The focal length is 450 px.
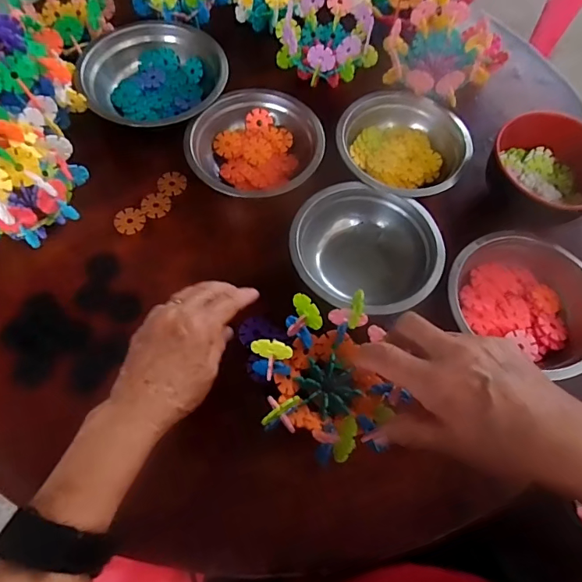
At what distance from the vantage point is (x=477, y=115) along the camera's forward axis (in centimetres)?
57.1

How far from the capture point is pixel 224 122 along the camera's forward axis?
1.682ft

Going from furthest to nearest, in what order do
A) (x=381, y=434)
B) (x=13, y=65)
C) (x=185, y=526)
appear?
(x=13, y=65)
(x=185, y=526)
(x=381, y=434)

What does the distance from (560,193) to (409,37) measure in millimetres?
258

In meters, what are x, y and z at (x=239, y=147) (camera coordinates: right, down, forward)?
(-0.058, -0.161, 0.510)

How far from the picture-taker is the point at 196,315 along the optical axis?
337 mm

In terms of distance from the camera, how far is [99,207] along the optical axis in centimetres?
47.8

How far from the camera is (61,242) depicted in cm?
46.1

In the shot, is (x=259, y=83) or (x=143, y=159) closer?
(x=143, y=159)

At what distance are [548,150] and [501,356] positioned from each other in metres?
0.335

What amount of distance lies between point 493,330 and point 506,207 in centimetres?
18.3

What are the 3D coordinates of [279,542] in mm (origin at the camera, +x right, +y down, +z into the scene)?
(-9, 207, 373)

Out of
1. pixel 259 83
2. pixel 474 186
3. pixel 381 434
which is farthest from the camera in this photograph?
pixel 259 83

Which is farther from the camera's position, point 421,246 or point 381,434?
point 421,246

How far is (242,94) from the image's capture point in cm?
49.1

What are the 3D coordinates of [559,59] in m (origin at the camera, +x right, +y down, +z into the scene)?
(0.800, -0.689, 1.347)

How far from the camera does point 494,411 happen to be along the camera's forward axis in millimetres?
250

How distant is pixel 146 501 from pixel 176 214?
0.281m

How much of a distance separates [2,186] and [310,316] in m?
0.277

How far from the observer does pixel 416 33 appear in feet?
1.788

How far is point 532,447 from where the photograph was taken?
0.244m

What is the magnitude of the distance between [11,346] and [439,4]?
22.95 inches

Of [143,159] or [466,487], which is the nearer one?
[466,487]
